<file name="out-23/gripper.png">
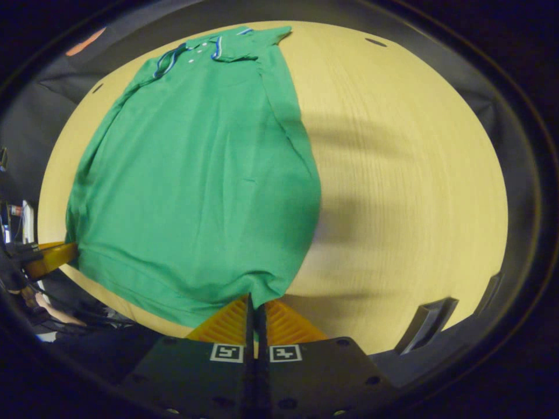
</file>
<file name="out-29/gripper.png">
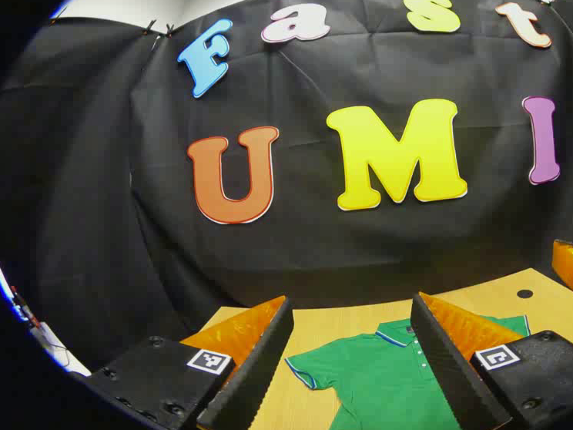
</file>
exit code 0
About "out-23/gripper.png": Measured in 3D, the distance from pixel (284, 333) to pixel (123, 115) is 13.0 inches.
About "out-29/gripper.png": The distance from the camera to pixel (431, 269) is 22.7 inches.
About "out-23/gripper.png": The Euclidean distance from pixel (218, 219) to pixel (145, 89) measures 10.2 inches.
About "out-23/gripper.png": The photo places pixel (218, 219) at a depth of 5.3 inches.
